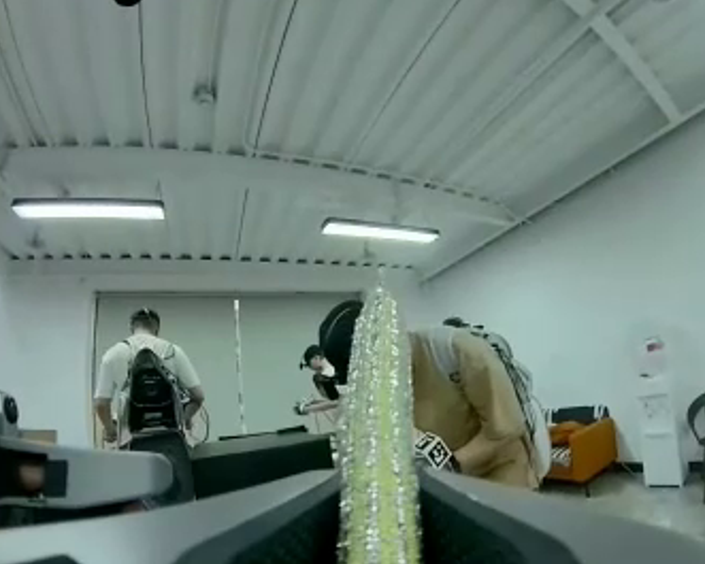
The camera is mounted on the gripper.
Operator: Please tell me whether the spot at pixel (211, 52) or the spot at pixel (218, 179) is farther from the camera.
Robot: The spot at pixel (218, 179).
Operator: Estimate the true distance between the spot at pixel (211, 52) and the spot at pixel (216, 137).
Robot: ~0.71 m.
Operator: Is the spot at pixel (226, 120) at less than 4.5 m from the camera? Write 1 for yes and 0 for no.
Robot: 1
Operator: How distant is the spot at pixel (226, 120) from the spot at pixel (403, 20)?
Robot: ~1.31 m.
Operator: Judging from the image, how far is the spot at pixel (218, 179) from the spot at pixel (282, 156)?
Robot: ~0.54 m.
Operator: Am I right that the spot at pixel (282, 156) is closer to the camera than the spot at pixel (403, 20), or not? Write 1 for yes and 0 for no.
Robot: 0
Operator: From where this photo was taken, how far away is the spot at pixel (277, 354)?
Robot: ~4.25 m.
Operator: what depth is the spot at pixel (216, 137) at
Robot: ~2.21 m.
